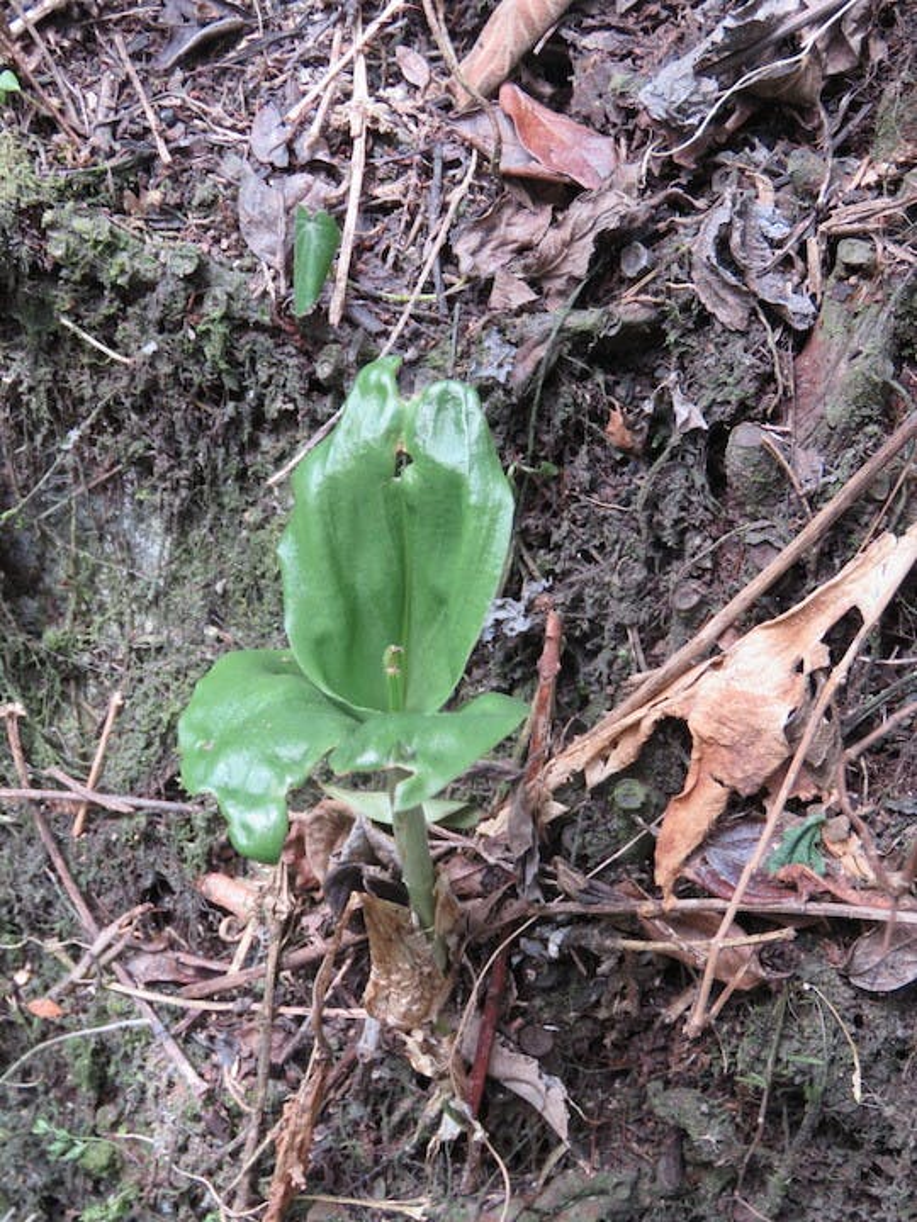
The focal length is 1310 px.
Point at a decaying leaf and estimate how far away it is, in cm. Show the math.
Pixel: (744, 263)
Endpoints: (717, 202), (797, 330)
Apparent size = sqrt((797 - 717)^2 + (330 - 202)^2) = 151 px
True size: about 4.8 cm
Depth = focal length * true size / apparent size = 1310 * 4.8 / 151 = 41.6 cm
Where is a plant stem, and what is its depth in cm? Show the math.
Pixel: (418, 871)
Endpoints: (406, 810), (440, 966)
Apparent size = sqrt((440 - 406)^2 + (966 - 810)^2) = 160 px
True size: about 4.4 cm
Depth = focal length * true size / apparent size = 1310 * 4.4 / 160 = 36.0 cm
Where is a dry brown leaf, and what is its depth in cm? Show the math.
Pixel: (399, 968)
Endpoints: (377, 896), (415, 1027)
Apparent size = sqrt((415 - 377)^2 + (1027 - 896)^2) = 136 px
True size: about 4.0 cm
Depth = focal length * true size / apparent size = 1310 * 4.0 / 136 = 38.5 cm
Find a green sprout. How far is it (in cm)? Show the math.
Pixel: (367, 628)
Endpoints: (275, 857), (444, 384)
Apparent size = sqrt((444 - 275)^2 + (857 - 384)^2) = 502 px
True size: about 13.6 cm
Depth = focal length * true size / apparent size = 1310 * 13.6 / 502 = 35.5 cm
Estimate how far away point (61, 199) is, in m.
0.47
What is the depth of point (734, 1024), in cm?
37.2
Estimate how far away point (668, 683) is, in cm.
39.1
